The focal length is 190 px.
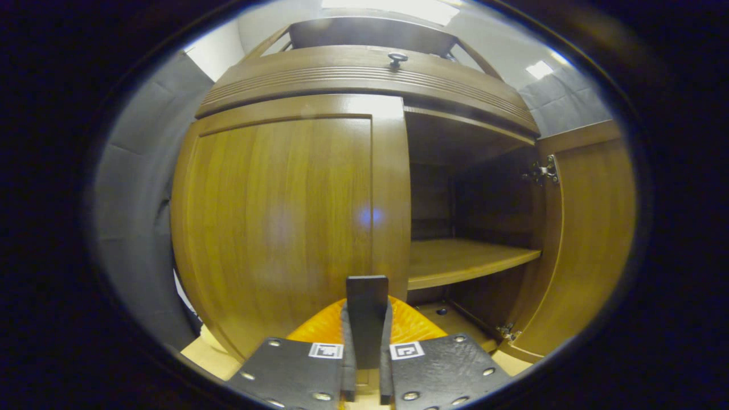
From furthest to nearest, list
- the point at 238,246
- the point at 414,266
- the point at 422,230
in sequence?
1. the point at 422,230
2. the point at 414,266
3. the point at 238,246

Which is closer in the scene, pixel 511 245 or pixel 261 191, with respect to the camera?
pixel 261 191

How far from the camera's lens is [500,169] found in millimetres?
341

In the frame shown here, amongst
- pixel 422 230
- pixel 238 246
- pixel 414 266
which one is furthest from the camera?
pixel 422 230

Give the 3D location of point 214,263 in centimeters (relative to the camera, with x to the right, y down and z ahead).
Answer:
(-16.9, 7.2, 14.5)

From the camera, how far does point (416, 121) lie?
23.2 cm

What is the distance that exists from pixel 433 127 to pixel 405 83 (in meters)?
0.092

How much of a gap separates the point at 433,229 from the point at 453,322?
36.8 cm

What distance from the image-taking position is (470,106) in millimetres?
197

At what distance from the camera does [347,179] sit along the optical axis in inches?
6.35

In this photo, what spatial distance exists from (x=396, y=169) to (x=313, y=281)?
0.140 meters

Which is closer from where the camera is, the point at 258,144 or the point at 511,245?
the point at 258,144

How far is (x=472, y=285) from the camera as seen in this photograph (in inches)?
17.13

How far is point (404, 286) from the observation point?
15.5cm

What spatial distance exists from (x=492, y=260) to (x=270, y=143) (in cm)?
36.6

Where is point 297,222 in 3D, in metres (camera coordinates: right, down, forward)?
(-0.061, 0.016, 0.155)

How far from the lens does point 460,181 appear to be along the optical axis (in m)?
0.525

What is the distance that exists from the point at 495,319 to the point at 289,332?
474mm

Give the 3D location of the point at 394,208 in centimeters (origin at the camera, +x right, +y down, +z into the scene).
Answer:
(2.7, 0.2, 16.0)

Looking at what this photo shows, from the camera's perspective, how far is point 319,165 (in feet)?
0.527

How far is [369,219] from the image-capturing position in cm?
15.9

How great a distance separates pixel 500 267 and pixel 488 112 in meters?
0.282

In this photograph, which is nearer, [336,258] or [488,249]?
[336,258]
